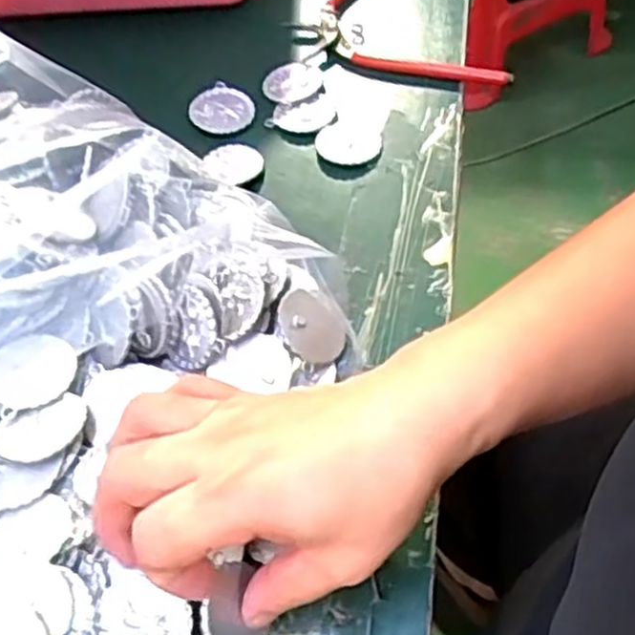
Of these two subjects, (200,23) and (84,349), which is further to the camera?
(200,23)

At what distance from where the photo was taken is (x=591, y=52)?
5.108ft

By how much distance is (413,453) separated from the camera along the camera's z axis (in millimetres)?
257

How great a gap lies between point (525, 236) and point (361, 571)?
116.0 centimetres

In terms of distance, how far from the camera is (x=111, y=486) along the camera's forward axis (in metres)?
0.27

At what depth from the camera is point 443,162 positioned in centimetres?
43.6

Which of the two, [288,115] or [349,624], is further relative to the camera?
[288,115]

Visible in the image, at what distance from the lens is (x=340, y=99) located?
475 mm

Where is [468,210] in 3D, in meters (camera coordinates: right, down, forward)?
(0.274, -0.191, 1.355)

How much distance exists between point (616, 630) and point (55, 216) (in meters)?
0.29

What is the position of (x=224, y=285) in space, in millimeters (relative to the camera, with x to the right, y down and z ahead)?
(-42, -14, 362)

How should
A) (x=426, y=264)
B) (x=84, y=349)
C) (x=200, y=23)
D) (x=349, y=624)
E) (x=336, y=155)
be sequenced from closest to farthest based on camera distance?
(x=349, y=624) → (x=84, y=349) → (x=426, y=264) → (x=336, y=155) → (x=200, y=23)

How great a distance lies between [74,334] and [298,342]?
0.10 m

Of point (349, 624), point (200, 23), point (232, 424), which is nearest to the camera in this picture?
point (232, 424)

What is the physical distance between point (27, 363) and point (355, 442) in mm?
174

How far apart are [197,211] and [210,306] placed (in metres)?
0.07

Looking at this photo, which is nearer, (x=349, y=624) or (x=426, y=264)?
(x=349, y=624)

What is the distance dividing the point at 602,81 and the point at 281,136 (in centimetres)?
135.5

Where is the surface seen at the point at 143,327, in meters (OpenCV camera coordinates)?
(-0.075, 0.005, 0.346)

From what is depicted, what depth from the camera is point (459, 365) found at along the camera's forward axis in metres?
0.27

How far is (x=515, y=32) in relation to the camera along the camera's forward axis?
4.744 feet

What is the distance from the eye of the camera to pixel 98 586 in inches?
12.00

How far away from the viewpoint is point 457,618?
96.2cm
